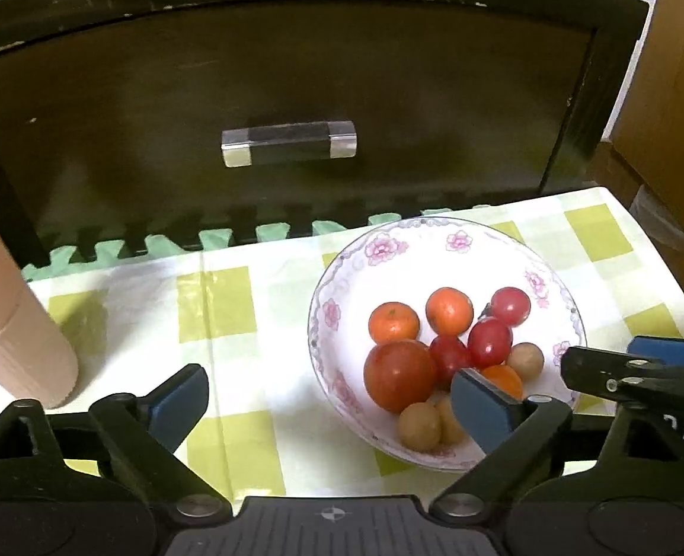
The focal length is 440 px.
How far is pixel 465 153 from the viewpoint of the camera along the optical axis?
33.3cm

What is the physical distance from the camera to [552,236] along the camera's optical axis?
13.92 inches

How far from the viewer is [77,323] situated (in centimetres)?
28.8

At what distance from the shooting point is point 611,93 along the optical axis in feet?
0.978

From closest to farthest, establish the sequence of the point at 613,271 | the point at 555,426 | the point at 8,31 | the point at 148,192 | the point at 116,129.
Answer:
the point at 555,426 → the point at 8,31 → the point at 116,129 → the point at 148,192 → the point at 613,271

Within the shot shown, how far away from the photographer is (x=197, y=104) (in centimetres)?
26.4

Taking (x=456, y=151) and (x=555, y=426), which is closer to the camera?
(x=555, y=426)

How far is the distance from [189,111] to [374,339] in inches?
7.57

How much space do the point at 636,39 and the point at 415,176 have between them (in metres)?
0.226

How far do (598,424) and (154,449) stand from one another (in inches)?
3.84

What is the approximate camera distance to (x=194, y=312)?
0.994 feet

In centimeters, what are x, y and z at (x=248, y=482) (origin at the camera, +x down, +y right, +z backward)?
(11.9, -5.4, -23.4)

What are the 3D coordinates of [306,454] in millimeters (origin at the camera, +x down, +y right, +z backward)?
(105, -21, -248)

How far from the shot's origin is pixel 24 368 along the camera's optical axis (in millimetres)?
204

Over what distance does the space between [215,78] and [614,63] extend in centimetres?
30.3

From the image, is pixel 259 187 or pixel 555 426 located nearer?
pixel 555 426

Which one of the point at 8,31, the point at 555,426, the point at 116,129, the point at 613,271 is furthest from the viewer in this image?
the point at 613,271

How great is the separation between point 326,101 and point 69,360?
244 mm

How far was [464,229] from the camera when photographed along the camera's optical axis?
0.319 meters

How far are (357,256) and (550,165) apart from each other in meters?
0.201

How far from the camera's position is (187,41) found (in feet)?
0.751

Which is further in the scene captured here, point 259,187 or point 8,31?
point 259,187

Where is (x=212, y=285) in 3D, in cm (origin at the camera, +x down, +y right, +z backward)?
(0.6, -9.5, -31.6)
